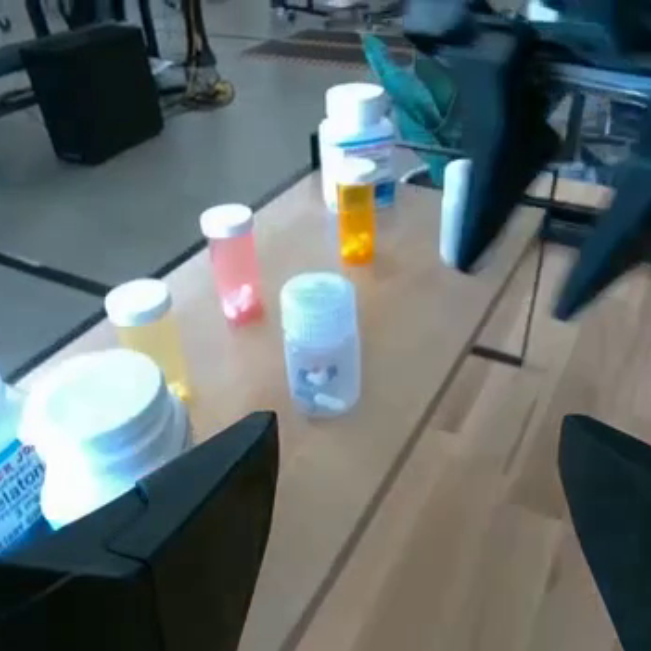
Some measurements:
The gap from the gripper tips to the white bottle located at x=358, y=130 is around 347 millimeters.
In the gripper's forward direction, the gap from the tips to the white cap located at x=140, y=297 measures 148 millimeters.
To grasp the white cap located at x=140, y=297, the jaws have to slide left.
